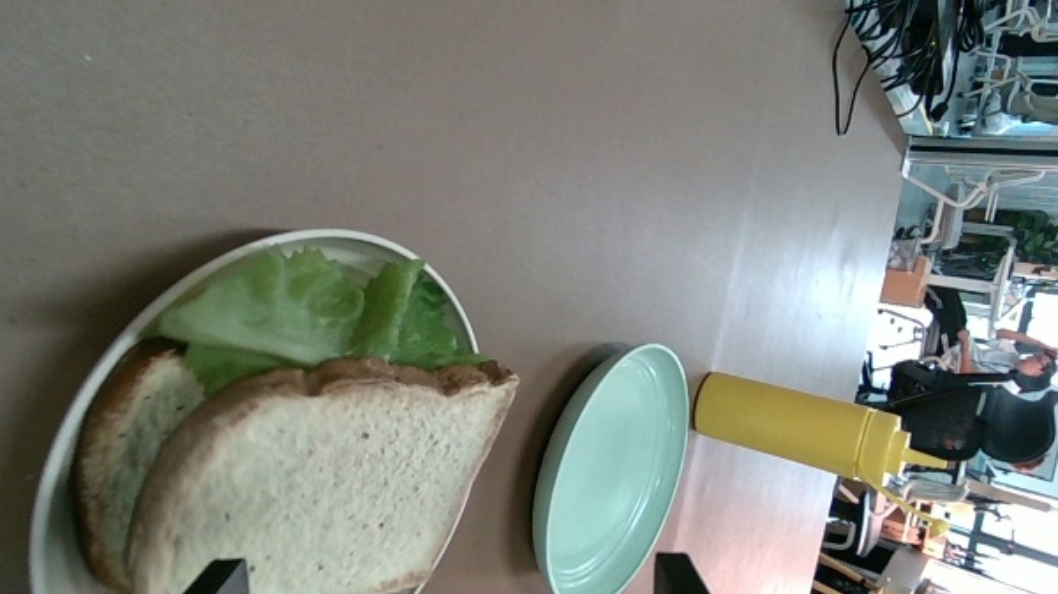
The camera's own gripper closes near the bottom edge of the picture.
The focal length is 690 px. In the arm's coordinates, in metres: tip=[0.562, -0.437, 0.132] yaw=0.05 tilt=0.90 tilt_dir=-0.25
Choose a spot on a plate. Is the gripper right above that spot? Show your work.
Plate: pixel (59, 483)
Spot straight below the gripper: (247, 452)
Offset right in the image ≈ -0.042 m
Offset up in the image ≈ -0.007 m
Image right, in the arm's axes = (cos(yaw), sin(yaw)) = (cos(0.05), sin(0.05)) = (0.999, 0.050)
Image up, in the arm's axes = (-sin(yaw), cos(yaw)) = (-0.050, 0.999)
Move = offset right × image right + offset up × image up = -0.042 × (0.999, 0.050) + (-0.007) × (-0.050, 0.999) = (-0.042, -0.009) m
Target = tip + move = (0.562, -0.437) + (-0.042, -0.009) = (0.520, -0.446) m
Length of the move = √((-0.042)² + (-0.009)²) = 0.043 m
Lined up (within 0.02 m)? 0.043 ≥ 0.02, so no
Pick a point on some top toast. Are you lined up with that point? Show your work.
Top toast: pixel (309, 483)
Spot straight below the gripper: (247, 452)
Offset right in the image ≈ 0.020 m
Offset up in the image ≈ -0.020 m
Image right, in the arm's axes = (cos(yaw), sin(yaw)) = (cos(0.05), sin(0.05)) = (0.999, 0.050)
Image up, in the arm's axes = (-sin(yaw), cos(yaw)) = (-0.050, 0.999)
Move = offset right × image right + offset up × image up = 0.020 × (0.999, 0.050) + (-0.020) × (-0.050, 0.999) = (0.021, -0.019) m
Target = tip + move = (0.562, -0.437) + (0.021, -0.019) = (0.583, -0.456) m
Length of the move = √(0.021² + (-0.019)²) = 0.028 m
Lined up (within 0.02 m)? 0.028 ≥ 0.02, so no
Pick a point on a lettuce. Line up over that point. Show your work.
Lettuce: pixel (309, 307)
Spot straight below the gripper: (247, 452)
Offset right in the image ≈ 0.037 m
Offset up in the image ≈ 0.038 m
Image right, in the arm's axes = (cos(yaw), sin(yaw)) = (cos(0.05), sin(0.05)) = (0.999, 0.050)
Image up, in the arm's axes = (-sin(yaw), cos(yaw)) = (-0.050, 0.999)
Move = offset right × image right + offset up × image up = 0.037 × (0.999, 0.050) + 0.038 × (-0.050, 0.999) = (0.035, 0.040) m
Target = tip + move = (0.562, -0.437) + (0.035, 0.040) = (0.597, -0.397) m
Length of the move = √(0.035² + 0.040²) = 0.053 m
Lined up before moving (within 0.02 m)? 0.053 ≥ 0.02, so no
